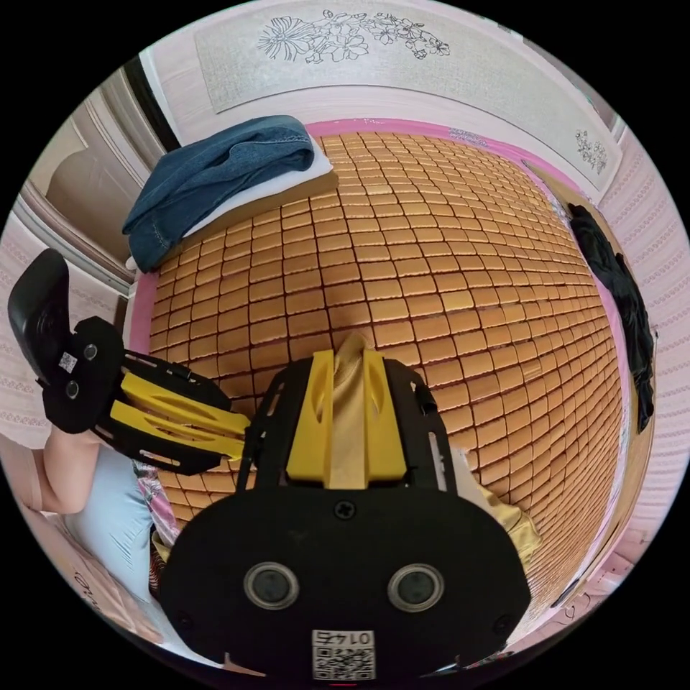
From where the picture was taken, the spot at pixel (x=492, y=371) is about 166mm away.
Relative to the camera, the spot at pixel (x=183, y=236) sits at a depth of 159mm.
The spot at pixel (x=196, y=356) sits 175mm from the camera.
The camera sees the spot at pixel (x=231, y=187) at a depth of 135mm.
The vector from the spot at pixel (x=231, y=187) to the spot at pixel (x=492, y=371) has a length of 310mm.
